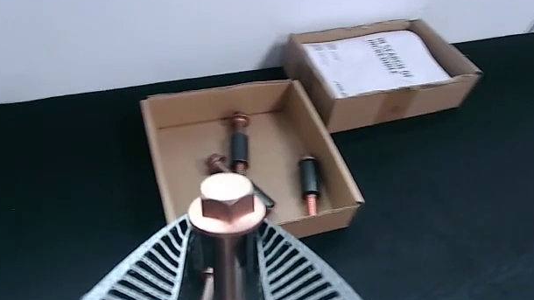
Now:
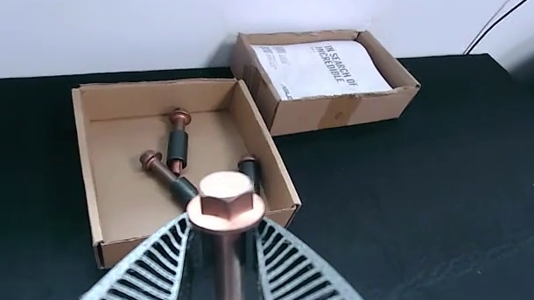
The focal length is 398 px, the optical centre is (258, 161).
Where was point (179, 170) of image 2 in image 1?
[242, 172]
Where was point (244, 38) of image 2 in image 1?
[295, 38]
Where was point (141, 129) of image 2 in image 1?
[204, 133]
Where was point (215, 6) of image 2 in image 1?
[268, 10]
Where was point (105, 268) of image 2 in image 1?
hidden
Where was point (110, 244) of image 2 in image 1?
hidden
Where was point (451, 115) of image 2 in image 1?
[515, 100]
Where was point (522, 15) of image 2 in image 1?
out of view
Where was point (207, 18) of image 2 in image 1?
[260, 22]
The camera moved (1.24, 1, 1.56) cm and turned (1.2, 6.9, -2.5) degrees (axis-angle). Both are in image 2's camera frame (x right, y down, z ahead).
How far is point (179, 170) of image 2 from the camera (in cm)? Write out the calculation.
Same point in image 1: (242, 172)
Lens distortion: small
Without the rotation = (242, 172) rotated by (-1.2, -6.9, 2.5) degrees = (193, 179)
Parallax in x = 193 - 179 = 14 px
Pixels from centre = 193 - 258 = -65 px
Depth = (focal length × move right - pixels from centre × move ahead) / parallax = (398 × 1.24 - (-65) × 1.56) / 14 = (493.52 - (-101.4)) / 14 = 594.92 / 14 = 42.5 cm
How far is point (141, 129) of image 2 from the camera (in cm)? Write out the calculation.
Same point in image 1: (204, 133)
Lens distortion: small
Without the rotation = (204, 133) rotated by (-1.2, -6.9, 2.5) degrees = (155, 137)
Parallax in x = 155 - 141 = 14 px
Pixels from centre = 155 - 258 = -103 px
Depth = (focal length × move right - pixels from centre × move ahead) / parallax = (398 × 1.24 - (-103) × 1.56) / 14 = (493.52 - (-160.68)) / 14 = 654.2 / 14 = 46.7 cm
